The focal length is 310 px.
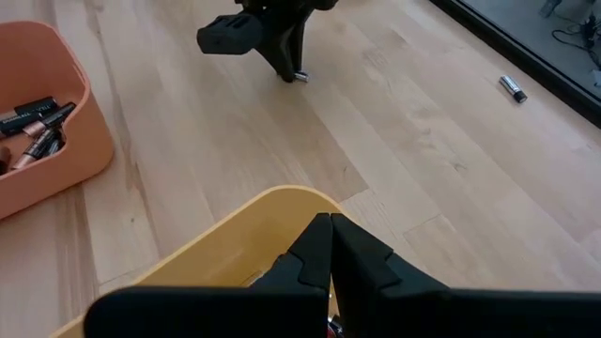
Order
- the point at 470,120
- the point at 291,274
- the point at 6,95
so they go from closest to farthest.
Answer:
the point at 291,274, the point at 6,95, the point at 470,120

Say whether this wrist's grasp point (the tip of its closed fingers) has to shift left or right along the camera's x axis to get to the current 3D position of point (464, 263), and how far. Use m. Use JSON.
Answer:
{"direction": "right", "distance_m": 0.124}

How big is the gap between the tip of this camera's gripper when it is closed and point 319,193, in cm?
8.2

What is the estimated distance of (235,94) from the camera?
0.344m

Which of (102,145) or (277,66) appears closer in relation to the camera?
(102,145)

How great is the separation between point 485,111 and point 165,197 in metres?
0.363

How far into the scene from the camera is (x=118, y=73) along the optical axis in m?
0.349

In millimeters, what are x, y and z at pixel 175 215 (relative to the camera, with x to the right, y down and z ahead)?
(-109, 39, 257)

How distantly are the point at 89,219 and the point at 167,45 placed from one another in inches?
9.47

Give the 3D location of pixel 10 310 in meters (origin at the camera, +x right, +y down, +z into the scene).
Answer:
(-0.203, 0.097, 0.210)

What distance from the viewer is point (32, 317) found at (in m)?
0.208

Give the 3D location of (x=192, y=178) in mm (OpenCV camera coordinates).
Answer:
(-102, 8, 279)

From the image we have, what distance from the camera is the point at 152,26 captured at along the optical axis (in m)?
0.405

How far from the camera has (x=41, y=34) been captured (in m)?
0.259

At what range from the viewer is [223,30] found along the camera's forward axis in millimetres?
268

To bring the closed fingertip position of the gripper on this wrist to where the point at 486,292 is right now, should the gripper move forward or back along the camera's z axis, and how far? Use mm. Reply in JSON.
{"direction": "back", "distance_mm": 73}

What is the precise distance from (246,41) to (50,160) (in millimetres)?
178

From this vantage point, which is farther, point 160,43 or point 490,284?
point 160,43

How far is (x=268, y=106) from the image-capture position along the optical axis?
33.7cm

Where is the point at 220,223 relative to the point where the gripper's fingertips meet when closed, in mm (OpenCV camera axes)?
(-59, 13, 69)

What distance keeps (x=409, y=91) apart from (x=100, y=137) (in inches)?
12.91

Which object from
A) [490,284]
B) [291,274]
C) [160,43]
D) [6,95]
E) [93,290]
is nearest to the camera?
[291,274]

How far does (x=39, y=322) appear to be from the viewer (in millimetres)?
207

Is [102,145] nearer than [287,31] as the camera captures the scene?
Yes

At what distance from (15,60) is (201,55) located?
17.5cm

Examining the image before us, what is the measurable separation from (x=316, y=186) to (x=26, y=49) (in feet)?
0.929

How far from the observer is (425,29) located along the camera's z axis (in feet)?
1.480
